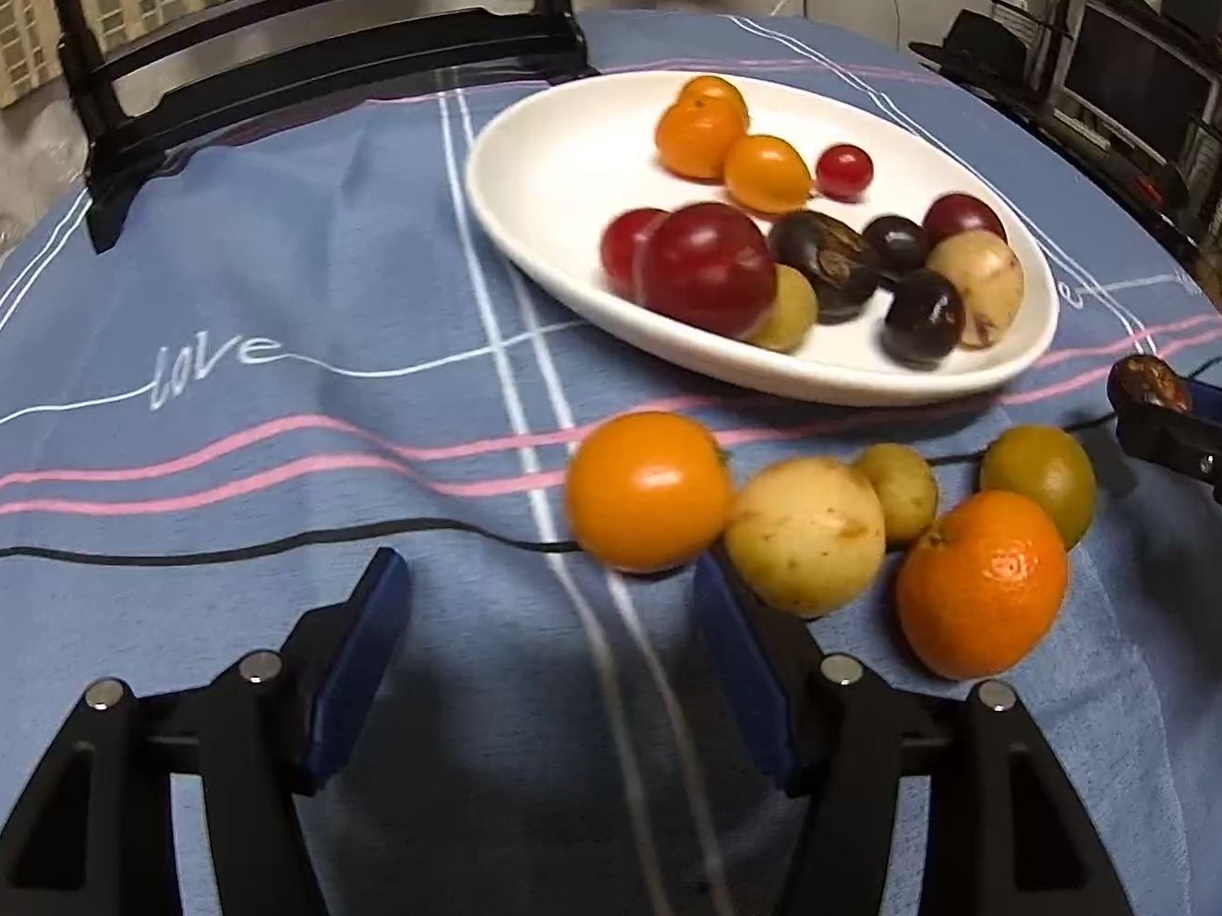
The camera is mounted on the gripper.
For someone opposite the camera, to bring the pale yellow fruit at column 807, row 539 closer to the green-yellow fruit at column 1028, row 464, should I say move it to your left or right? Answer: left
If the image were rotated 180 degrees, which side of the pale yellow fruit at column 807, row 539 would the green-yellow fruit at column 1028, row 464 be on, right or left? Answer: left
